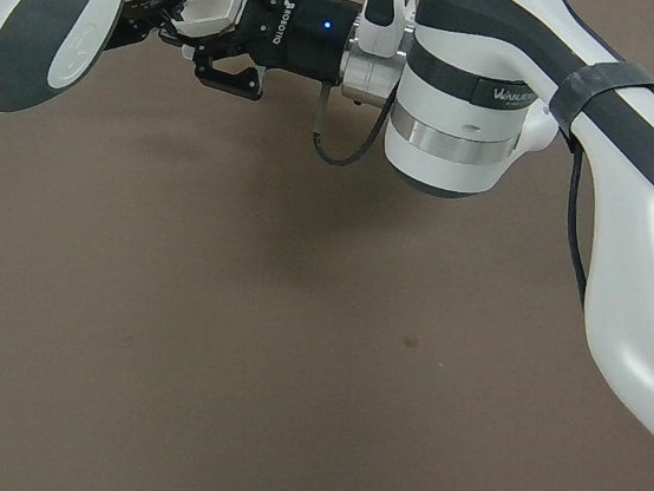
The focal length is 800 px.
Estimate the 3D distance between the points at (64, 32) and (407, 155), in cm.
29.4
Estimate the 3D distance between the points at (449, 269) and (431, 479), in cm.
21.5
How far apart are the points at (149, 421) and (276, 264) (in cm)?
20.9
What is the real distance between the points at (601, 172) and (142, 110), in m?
0.52
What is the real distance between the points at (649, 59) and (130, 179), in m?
0.57
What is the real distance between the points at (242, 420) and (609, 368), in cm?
46.9
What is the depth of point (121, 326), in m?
0.84
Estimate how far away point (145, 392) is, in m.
0.83
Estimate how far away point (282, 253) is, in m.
0.84
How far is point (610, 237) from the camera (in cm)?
44.8
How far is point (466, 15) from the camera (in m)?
0.53
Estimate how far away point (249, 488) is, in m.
0.82
